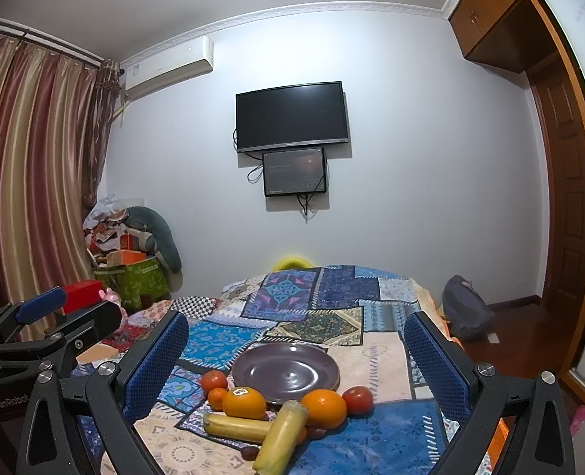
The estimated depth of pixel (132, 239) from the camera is 5 ft.
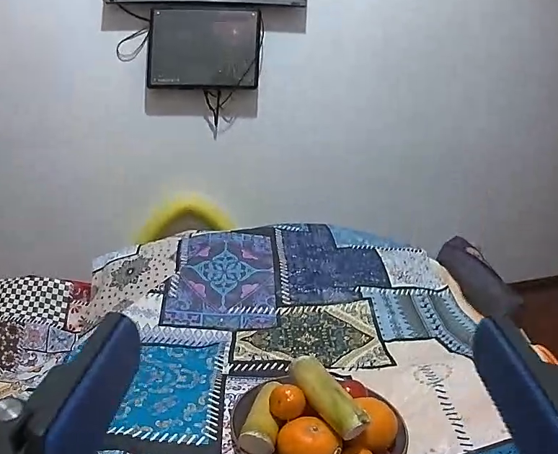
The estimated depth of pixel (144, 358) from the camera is 2 ft.
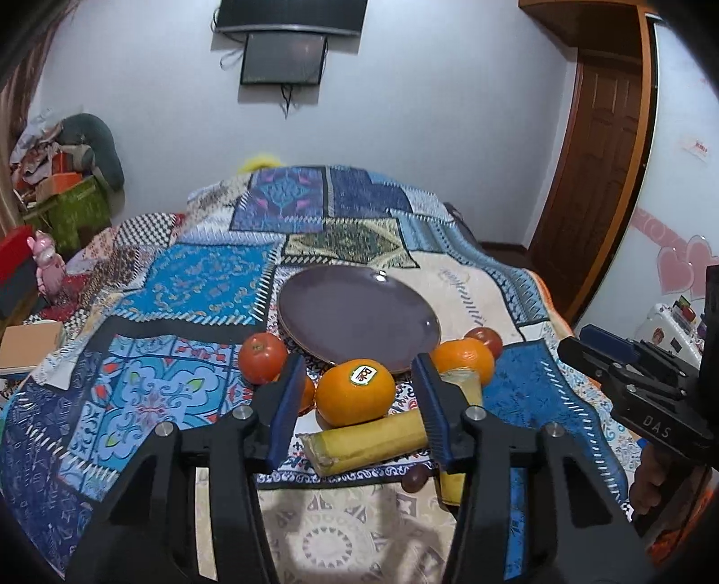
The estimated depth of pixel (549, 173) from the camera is 6 ft.
